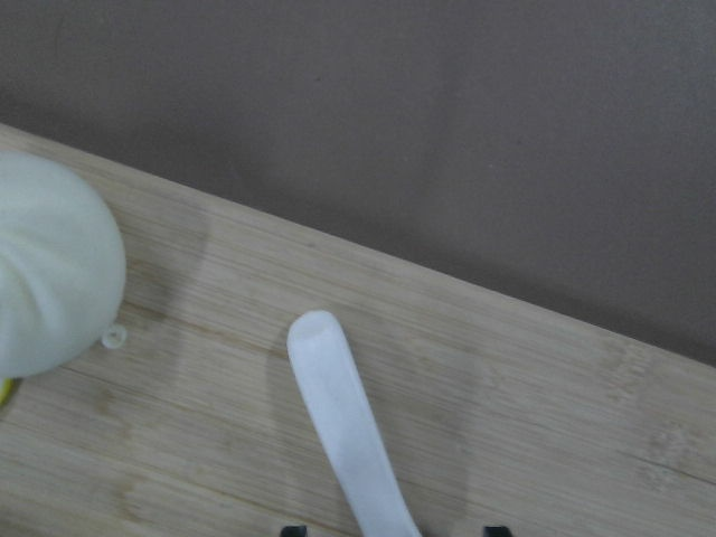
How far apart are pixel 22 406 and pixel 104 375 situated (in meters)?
0.027

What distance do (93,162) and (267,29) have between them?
67 mm

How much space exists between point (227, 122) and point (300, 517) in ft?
0.412

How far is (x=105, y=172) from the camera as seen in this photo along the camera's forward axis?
0.150 metres

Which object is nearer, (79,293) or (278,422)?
(79,293)

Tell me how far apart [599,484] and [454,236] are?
89mm

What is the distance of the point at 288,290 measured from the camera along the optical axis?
155mm

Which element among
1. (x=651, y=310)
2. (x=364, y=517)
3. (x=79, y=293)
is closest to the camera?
(x=79, y=293)

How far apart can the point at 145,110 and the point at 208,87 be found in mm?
21

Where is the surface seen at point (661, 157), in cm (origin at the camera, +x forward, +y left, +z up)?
(16.8, -9.8, 3.7)

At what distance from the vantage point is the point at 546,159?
16.7 cm

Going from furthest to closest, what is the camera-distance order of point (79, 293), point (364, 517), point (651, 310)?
1. point (651, 310)
2. point (364, 517)
3. point (79, 293)

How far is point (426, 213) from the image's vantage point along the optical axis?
168 mm

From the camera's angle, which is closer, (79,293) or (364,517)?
(79,293)

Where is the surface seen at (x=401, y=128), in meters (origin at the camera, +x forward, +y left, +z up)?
(0.166, -0.014, 0.046)

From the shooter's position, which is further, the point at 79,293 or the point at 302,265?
the point at 302,265

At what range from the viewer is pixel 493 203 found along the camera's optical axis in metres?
0.168

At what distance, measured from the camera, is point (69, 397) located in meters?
0.157

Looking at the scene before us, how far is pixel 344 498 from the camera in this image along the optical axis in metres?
0.161

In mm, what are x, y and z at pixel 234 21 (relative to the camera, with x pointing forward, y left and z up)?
(163, 39, 78)

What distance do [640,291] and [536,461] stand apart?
0.215 ft

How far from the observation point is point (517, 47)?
0.164m

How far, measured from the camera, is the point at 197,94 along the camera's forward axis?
0.164 m
